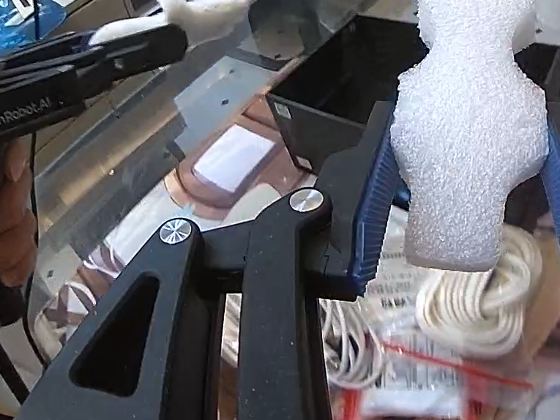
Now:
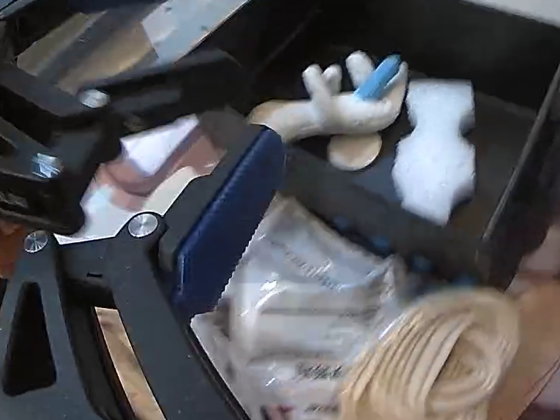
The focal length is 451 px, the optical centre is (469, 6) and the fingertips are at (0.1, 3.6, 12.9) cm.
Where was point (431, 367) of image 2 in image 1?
[481, 278]
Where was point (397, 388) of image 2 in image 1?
[458, 295]
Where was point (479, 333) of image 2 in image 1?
[511, 255]
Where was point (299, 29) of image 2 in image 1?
[352, 73]
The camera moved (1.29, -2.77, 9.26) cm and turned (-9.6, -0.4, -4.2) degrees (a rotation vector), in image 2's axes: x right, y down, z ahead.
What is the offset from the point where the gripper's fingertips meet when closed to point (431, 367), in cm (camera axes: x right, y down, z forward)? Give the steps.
In image 1: (481, 278)
Lens distortion: too large to triangulate
Estimated depth ≈ 12.5 cm
Right of the camera ≈ -1.4 cm
Down from the camera ≈ 13.3 cm
Offset = (right, down, depth) − fingertips = (-1.4, 13.3, 12.5) − (0.1, 3.6, 12.9) = (-1.5, 9.7, -0.4) cm
If I closed now, would that point be between the fingertips? no
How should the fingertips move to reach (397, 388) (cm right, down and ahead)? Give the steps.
In image 1: (458, 295)
Lens distortion: too large to triangulate
Estimated depth ≈ 11.7 cm
Right of the camera ≈ -2.6 cm
Down from the camera ≈ 13.8 cm
Offset = (right, down, depth) − fingertips = (-2.6, 13.8, 11.7) − (0.1, 3.6, 12.9) = (-2.7, 10.2, -1.2) cm
If I closed now, would that point be between the fingertips? no
